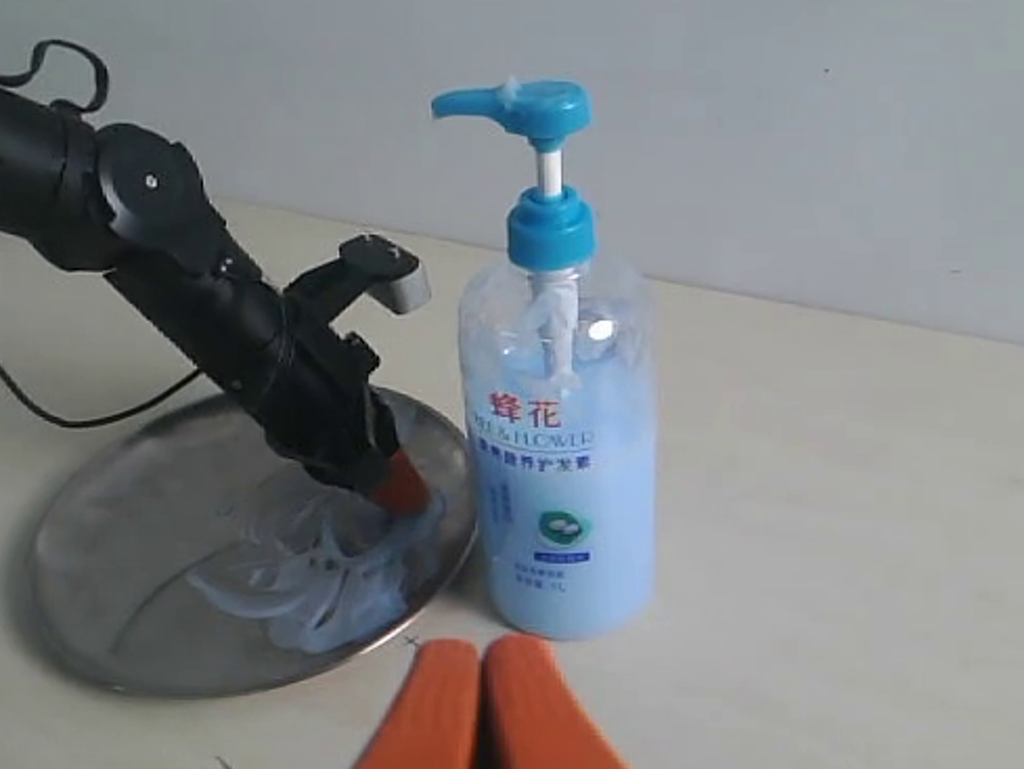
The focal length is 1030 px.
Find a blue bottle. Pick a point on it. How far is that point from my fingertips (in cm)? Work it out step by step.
Where the fingertips would meet: at (482, 724), depth ≈ 12.0 cm
Blue bottle: at (551, 319), depth ≈ 41.8 cm
Forward = object depth - fingertip depth = 41.8 - 12.0 = 29.8 cm
Right of the fingertips ≈ 3.2 cm
Down from the fingertips ≈ -8.0 cm
Distance = √(forward² + right² + down²) = √(29.8² + 3.2² + (-8.0)²) = 31.0 cm
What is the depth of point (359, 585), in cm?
55.9
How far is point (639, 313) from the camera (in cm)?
43.7
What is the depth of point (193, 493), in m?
0.634
